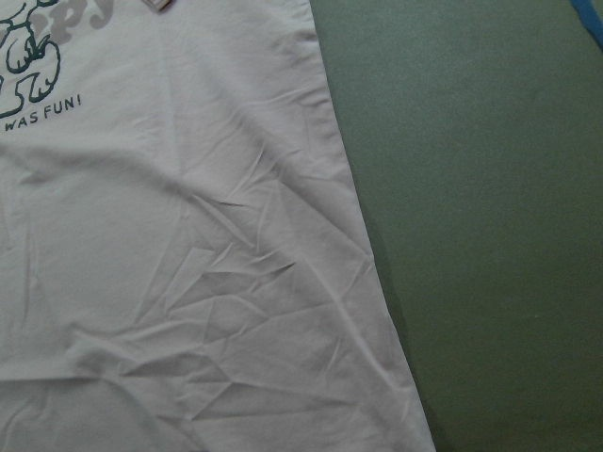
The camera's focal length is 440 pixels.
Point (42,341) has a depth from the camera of 28.6 cm.
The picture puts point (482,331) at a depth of 22.4 cm.
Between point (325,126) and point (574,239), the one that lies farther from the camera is point (325,126).
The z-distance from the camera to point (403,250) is 24.4 cm.
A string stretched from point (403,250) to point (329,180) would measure 6.1 cm.
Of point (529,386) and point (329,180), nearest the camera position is point (529,386).
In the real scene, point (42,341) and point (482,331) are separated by 27.1 cm, point to point.
